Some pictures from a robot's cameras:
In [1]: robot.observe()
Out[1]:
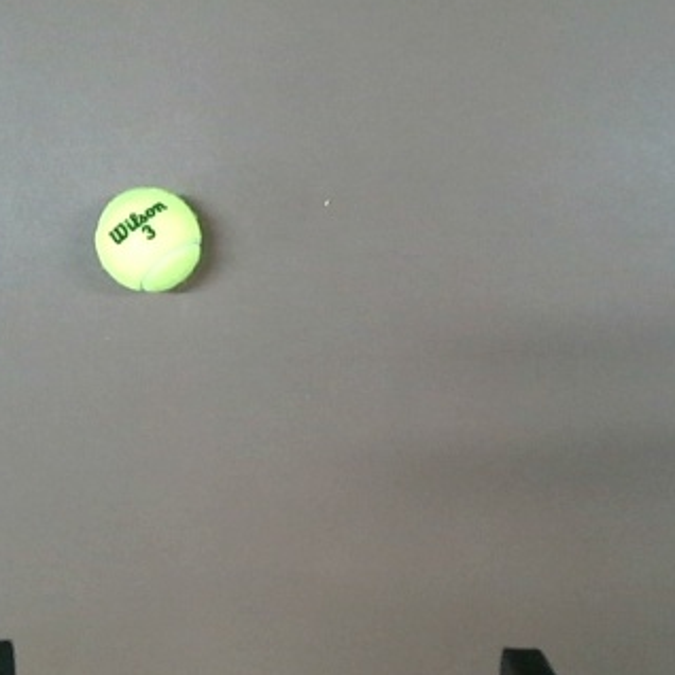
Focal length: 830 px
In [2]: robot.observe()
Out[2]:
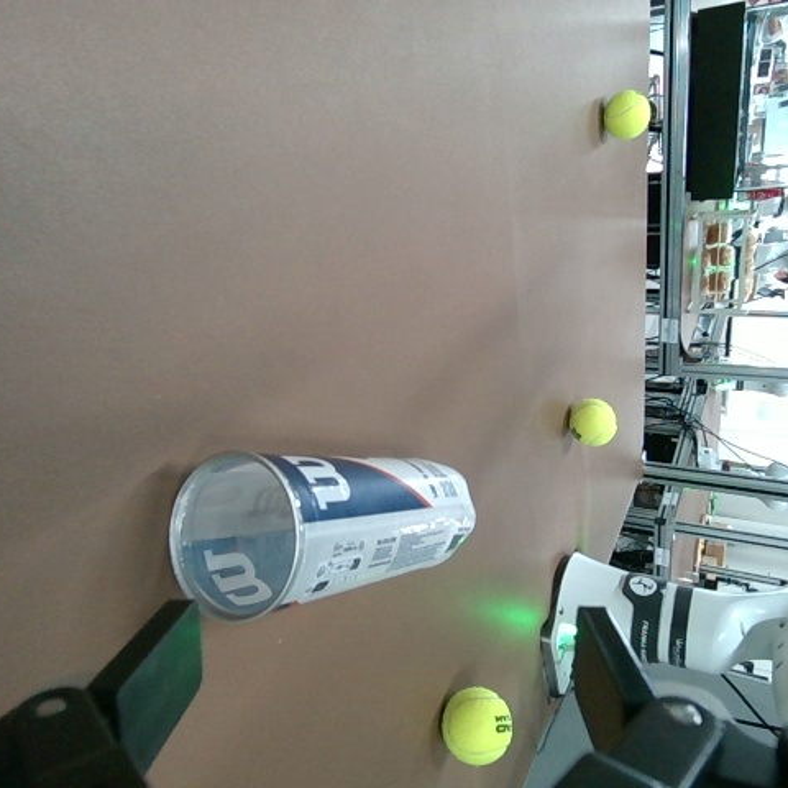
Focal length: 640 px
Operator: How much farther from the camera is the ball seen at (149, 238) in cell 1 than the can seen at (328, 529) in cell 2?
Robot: 21.8 centimeters
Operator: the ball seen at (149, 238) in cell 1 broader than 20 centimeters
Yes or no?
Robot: No
